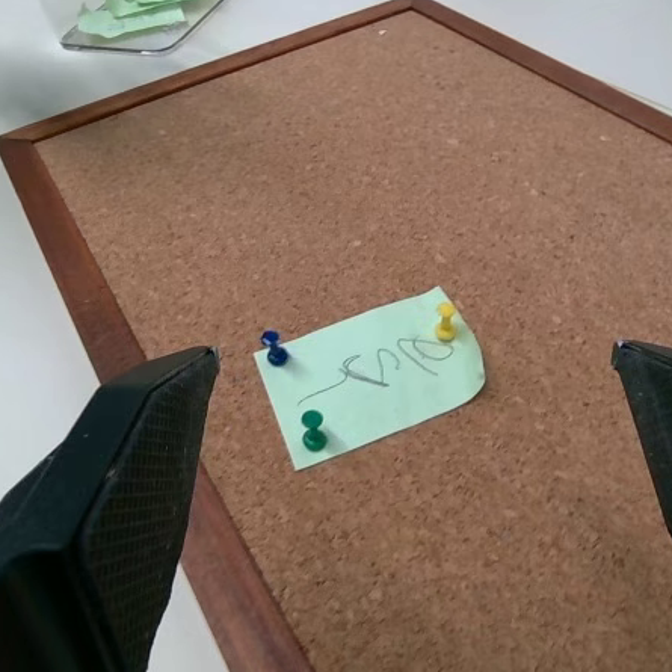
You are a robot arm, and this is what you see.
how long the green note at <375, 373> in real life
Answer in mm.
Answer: about 75 mm
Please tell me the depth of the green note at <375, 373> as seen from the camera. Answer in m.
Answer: about 0.206 m
